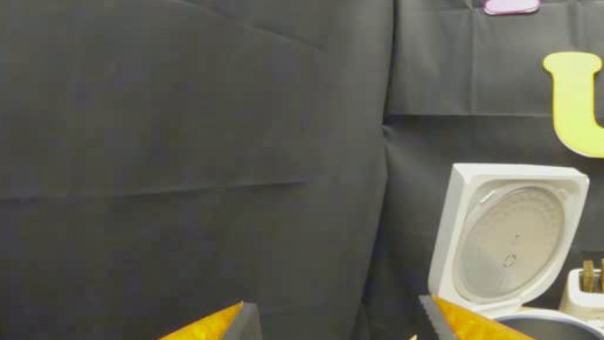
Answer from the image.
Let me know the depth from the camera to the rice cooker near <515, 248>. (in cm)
The rice cooker near <515, 248> sits about 50.2 centimetres away.
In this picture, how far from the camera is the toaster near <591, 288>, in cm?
Estimated at 56.0 centimetres.
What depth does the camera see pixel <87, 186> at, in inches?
Its depth is about 23.0 inches.
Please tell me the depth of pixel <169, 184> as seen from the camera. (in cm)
Estimated at 70.9 centimetres.
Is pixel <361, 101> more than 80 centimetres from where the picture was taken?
yep
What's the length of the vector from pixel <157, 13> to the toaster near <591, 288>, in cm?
They're about 108.8 centimetres apart.
